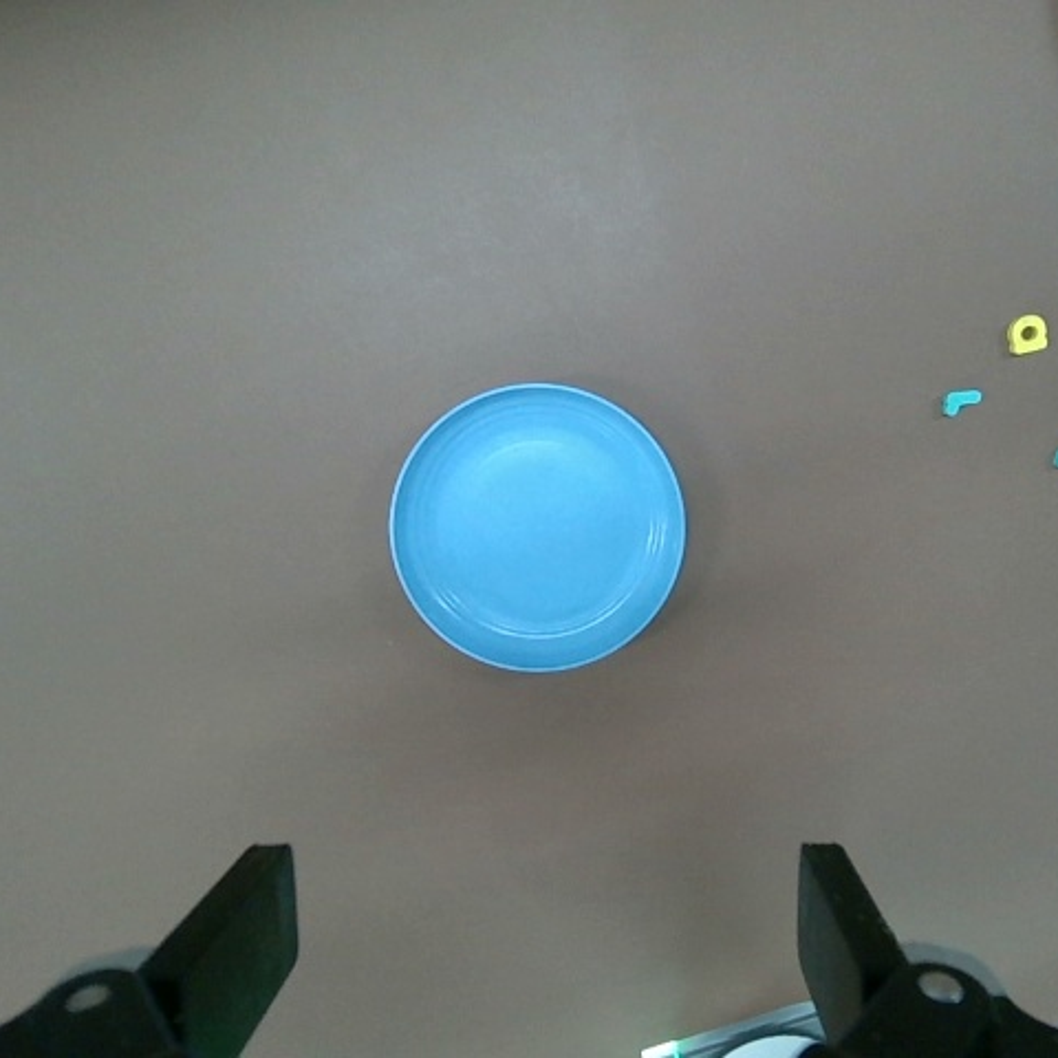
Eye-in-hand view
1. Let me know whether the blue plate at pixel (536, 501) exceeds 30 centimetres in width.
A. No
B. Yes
A
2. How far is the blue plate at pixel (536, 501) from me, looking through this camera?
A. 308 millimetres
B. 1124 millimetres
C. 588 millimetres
C
